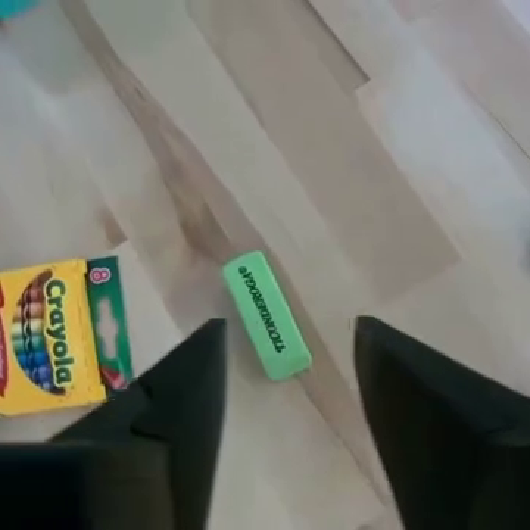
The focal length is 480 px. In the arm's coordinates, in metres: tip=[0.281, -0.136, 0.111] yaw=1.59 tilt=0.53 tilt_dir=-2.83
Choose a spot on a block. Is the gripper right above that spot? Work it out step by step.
Block: pixel (267, 315)
Going straight down, the gripper lands at: (317, 339)
Offset right in the picture ≈ -0.022 m
Offset up in the picture ≈ 0.010 m
Picture right, in the arm's axes = (cos(yaw), sin(yaw)) = (cos(1.59), sin(1.59)) = (-0.019, 1.000)
Picture up, in the arm's axes = (-sin(yaw), cos(yaw)) = (-1.000, -0.019)
Move = offset right × picture right + offset up × picture up = -0.022 × (-0.019, 1.000) + 0.010 × (-1.000, -0.019) = (-0.010, -0.022) m
Target = tip + move = (0.281, -0.136) + (-0.010, -0.022) = (0.271, -0.158) m
Distance to move = √((-0.010)² + (-0.022)²) = 0.024 m
Lined up (within 0.02 m)? 0.024 ≥ 0.02, so no
